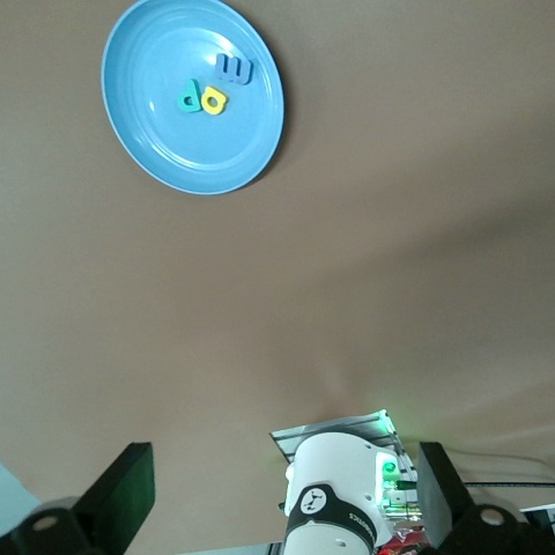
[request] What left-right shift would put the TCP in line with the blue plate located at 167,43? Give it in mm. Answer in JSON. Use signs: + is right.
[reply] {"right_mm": -143}
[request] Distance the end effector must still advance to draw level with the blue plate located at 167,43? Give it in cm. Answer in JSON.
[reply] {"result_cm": 31.9}
